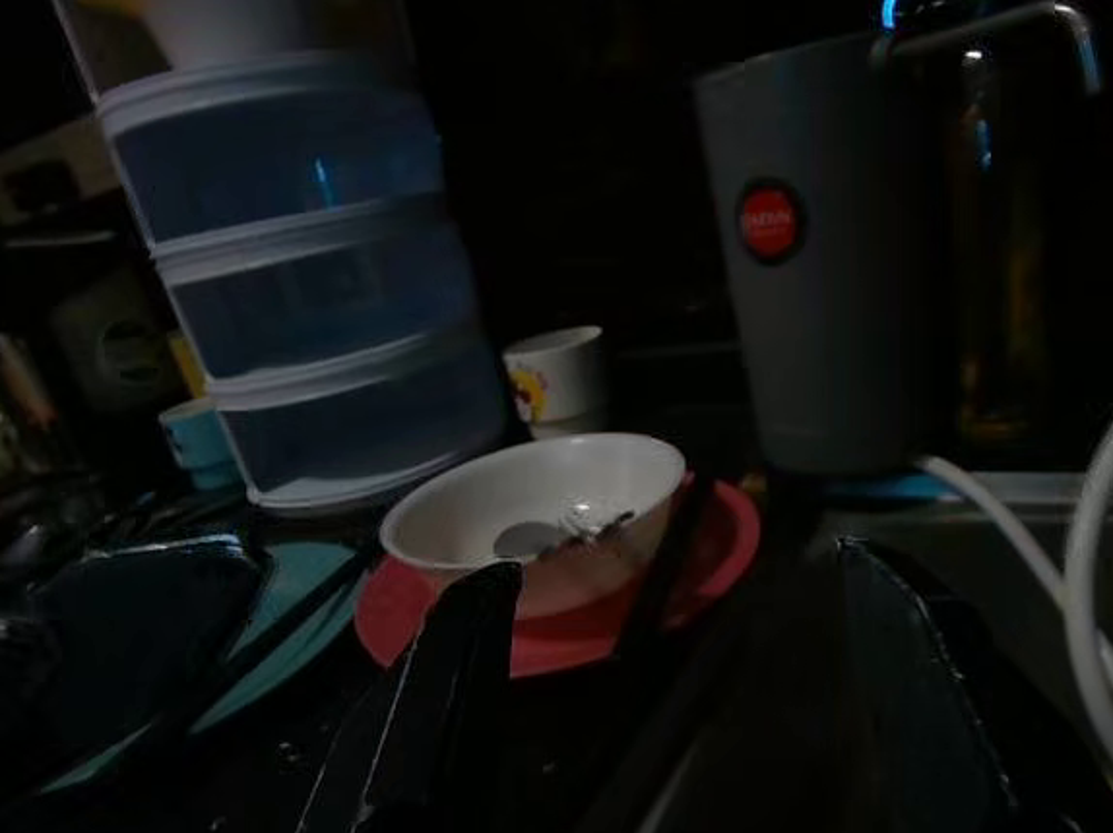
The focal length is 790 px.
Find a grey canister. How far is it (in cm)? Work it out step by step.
Pixel: (817, 150)
Edges: (799, 47), (878, 471)
Size in the image = √((878 - 799)² + (471 - 47)²) = 431 px
True size ≈ 23.2 cm
Depth = focal length × true size / size in the image = 790 × 23.2 / 431 = 42.5 cm
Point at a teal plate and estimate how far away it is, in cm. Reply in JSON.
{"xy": [299, 562], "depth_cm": 47.3}
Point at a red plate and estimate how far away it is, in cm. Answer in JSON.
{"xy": [574, 638], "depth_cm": 33.7}
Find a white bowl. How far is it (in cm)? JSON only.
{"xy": [441, 531], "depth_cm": 41.1}
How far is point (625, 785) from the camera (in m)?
0.283
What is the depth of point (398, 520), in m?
0.384
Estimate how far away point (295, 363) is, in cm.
57.8
